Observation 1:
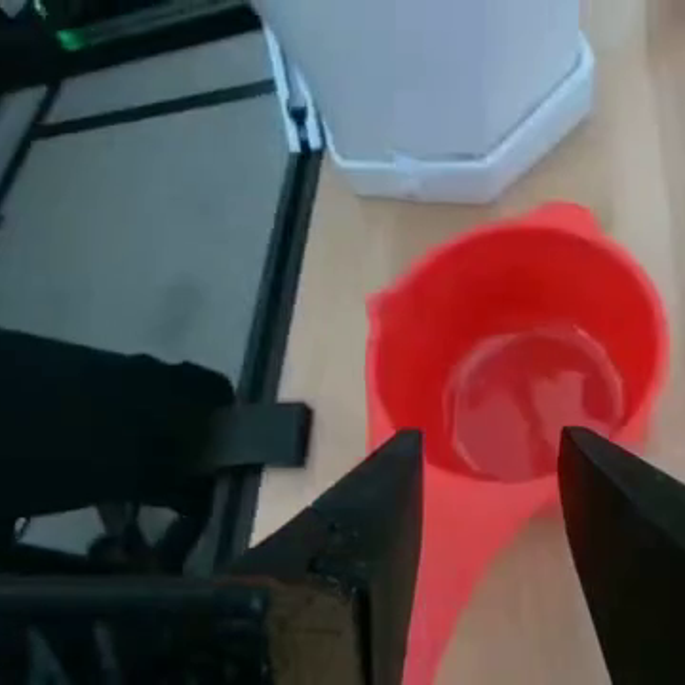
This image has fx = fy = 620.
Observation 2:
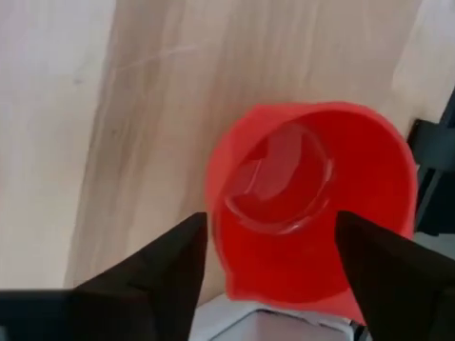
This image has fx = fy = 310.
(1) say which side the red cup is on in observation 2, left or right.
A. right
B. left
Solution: A
